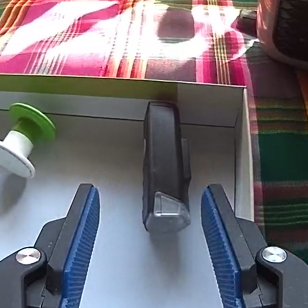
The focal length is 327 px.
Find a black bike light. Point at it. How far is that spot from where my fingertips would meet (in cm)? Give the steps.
Where the fingertips would meet: pixel (149, 201), depth ≈ 12.9 cm
Black bike light: pixel (164, 164), depth ≈ 15.2 cm
Forward = object depth − fingertip depth = 15.2 − 12.9 = 2.3 cm
Right of the fingertips ≈ 0.7 cm
Down from the fingertips ≈ -1.1 cm
Distance = √(forward² + right² + down²) = √(2.3² + 0.7² + (-1.1)²) = 2.6 cm
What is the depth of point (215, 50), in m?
0.245
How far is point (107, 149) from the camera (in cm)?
19.0
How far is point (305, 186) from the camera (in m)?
0.166
